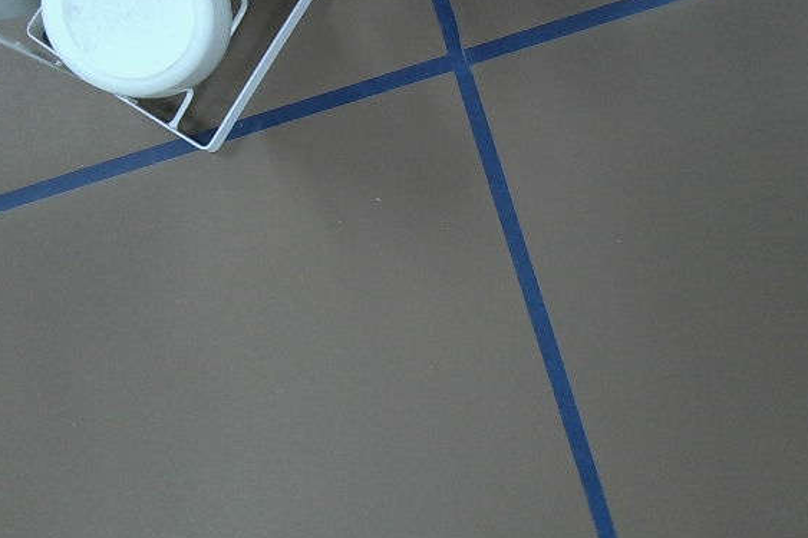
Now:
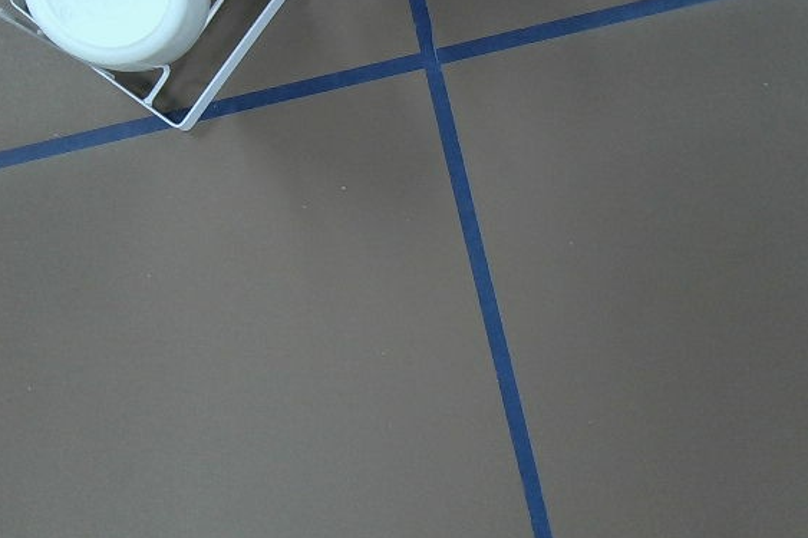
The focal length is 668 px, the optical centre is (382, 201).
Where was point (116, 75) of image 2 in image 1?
[140, 101]
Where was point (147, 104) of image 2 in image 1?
[172, 127]
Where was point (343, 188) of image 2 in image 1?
[378, 200]
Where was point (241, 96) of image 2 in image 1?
[267, 113]
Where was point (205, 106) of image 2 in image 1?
[232, 126]
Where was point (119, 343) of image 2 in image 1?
[161, 373]
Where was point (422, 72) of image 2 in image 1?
[452, 74]
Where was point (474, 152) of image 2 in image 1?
[511, 154]
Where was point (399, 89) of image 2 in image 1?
[429, 94]
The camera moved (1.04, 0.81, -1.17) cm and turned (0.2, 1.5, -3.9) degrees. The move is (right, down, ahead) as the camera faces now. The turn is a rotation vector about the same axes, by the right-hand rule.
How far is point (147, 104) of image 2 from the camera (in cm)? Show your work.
Same point in image 1: (172, 127)
Lens distortion: small
With the camera's turn undone = (172, 127) rotated by (-0.2, -1.5, 3.9) degrees = (158, 114)
Parallax in x = 158 - 147 = 11 px
Pixels from centre = 158 - 382 = -224 px
Depth = (focal length * move right - pixels from centre * move ahead) / parallax = (668 * 1.04 - (-224) * (-1.17)) / 11 = (694.72 - 262.08) / 11 = 432.64 / 11 = 39.3 cm
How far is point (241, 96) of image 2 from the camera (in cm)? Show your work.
Same point in image 1: (267, 113)
Lens distortion: small
With the camera's turn undone = (267, 113) rotated by (-0.2, -1.5, 3.9) degrees = (255, 107)
Parallax in x = 255 - 241 = 14 px
Pixels from centre = 255 - 382 = -127 px
Depth = (focal length * move right - pixels from centre * move ahead) / parallax = (668 * 1.04 - (-127) * (-1.17)) / 14 = (694.72 - 148.59) / 14 = 546.13 / 14 = 39.0 cm
